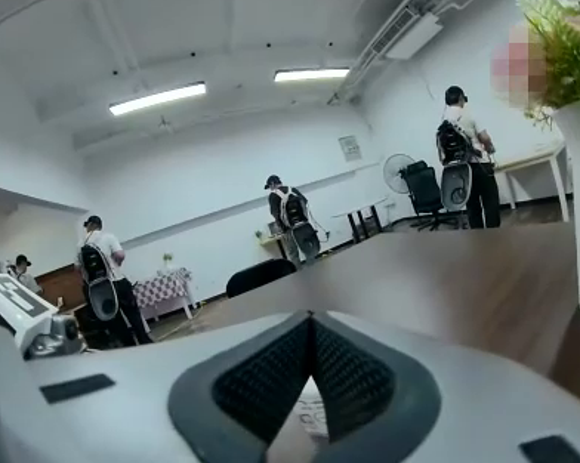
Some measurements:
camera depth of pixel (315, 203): 401 cm
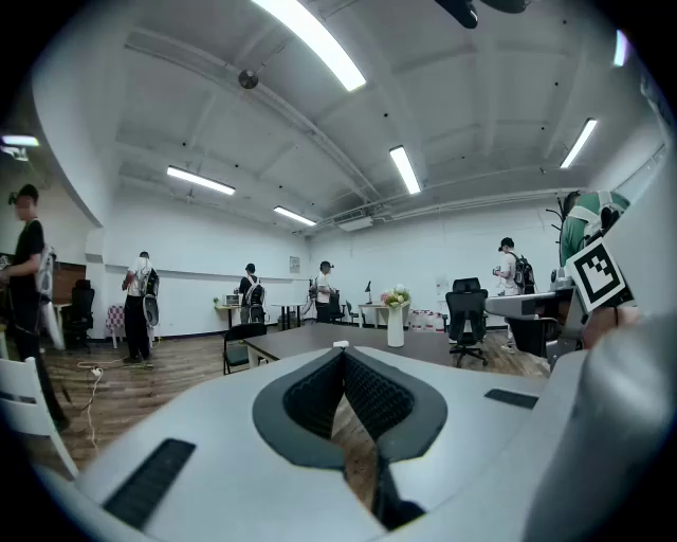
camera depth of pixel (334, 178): 309 cm
